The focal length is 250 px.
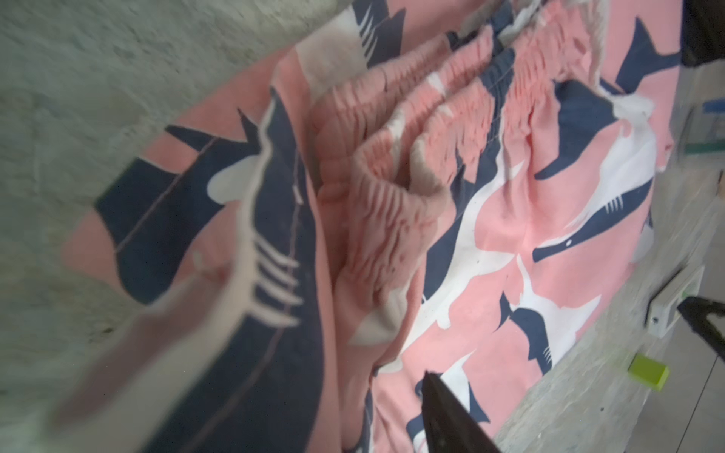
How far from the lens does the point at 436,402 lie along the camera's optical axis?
0.08 m

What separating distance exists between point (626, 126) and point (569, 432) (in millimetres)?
353

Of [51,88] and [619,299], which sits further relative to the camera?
[619,299]

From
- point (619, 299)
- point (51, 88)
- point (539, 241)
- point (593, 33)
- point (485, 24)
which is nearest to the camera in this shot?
point (51, 88)

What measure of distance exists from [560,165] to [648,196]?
103 mm

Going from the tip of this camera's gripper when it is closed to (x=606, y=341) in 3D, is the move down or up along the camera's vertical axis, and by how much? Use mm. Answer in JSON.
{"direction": "down", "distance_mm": 60}

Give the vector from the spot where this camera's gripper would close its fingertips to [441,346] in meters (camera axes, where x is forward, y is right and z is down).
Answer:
(0.048, 0.052, 0.006)

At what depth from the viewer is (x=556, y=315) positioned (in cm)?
18.7

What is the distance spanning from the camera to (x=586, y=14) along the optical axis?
11.1 centimetres

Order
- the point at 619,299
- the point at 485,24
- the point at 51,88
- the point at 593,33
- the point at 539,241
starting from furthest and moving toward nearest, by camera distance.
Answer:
1. the point at 619,299
2. the point at 539,241
3. the point at 593,33
4. the point at 485,24
5. the point at 51,88

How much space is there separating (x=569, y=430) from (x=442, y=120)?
410 mm

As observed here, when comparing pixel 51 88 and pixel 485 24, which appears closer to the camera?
pixel 51 88

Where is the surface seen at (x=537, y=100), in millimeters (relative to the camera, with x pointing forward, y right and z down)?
(106, 78, -54)

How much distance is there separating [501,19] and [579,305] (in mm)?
192

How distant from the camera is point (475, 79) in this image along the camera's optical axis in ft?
0.28

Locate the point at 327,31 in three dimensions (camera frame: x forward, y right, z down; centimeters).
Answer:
(9.0, -0.9, -6.9)

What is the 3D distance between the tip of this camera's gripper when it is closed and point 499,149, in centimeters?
11.0

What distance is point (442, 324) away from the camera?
0.14 meters

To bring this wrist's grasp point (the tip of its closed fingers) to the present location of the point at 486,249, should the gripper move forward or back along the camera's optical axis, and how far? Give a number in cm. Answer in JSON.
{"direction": "forward", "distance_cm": 4.2}

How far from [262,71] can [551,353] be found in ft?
0.85

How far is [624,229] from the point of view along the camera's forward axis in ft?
0.56

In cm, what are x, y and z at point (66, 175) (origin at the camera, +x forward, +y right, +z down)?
(7.1, -8.0, -1.7)

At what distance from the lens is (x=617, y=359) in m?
0.33

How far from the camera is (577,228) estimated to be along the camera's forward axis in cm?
15.4

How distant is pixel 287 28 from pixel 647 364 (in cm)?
57.2

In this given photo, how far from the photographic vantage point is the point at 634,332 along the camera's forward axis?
0.34 m

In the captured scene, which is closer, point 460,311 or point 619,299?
point 460,311
